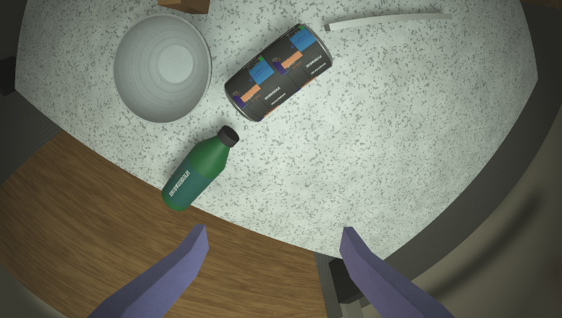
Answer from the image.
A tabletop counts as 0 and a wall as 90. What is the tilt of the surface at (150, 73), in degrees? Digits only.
42
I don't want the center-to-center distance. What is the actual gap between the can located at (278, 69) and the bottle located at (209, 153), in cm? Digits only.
3.9
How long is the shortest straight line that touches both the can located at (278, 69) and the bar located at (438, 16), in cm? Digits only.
2.5
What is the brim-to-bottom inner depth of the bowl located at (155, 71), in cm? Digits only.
5.9
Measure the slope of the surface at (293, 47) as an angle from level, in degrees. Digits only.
30
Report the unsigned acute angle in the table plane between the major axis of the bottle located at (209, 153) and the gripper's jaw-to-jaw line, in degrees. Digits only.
46
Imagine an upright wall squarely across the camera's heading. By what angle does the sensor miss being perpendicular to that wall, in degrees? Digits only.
33
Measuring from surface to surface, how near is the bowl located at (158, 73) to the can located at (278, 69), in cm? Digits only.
1.8
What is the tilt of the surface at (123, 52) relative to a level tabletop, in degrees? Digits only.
75
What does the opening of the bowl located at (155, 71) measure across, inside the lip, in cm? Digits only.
12.9
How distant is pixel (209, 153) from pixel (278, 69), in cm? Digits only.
14.5
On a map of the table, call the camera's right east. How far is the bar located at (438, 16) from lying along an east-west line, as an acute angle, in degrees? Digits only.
17
